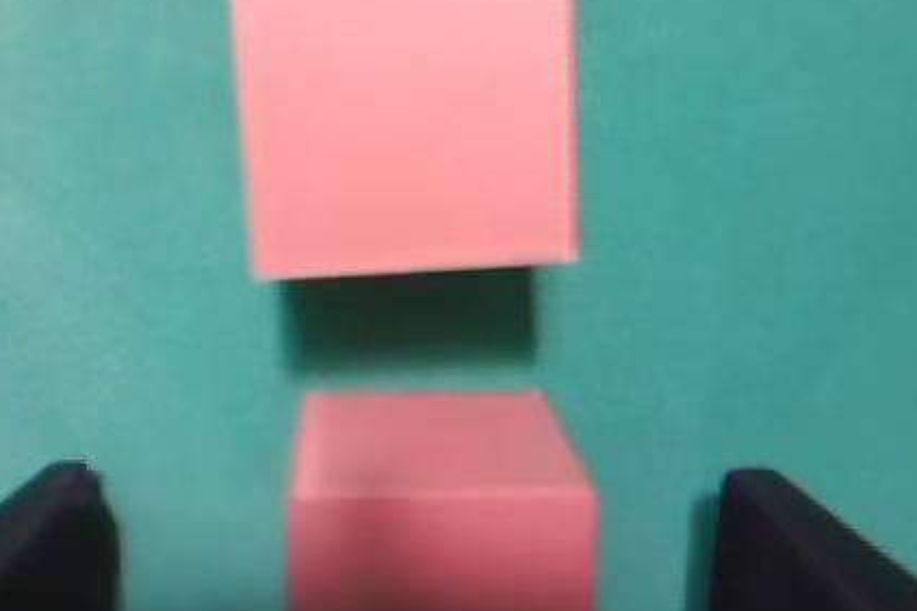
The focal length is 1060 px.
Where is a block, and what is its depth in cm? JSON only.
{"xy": [406, 55], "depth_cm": 9.5}
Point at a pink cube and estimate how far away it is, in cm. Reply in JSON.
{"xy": [441, 510], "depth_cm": 10.2}
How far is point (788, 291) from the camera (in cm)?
13.2
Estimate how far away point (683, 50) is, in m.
0.126
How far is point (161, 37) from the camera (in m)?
0.121
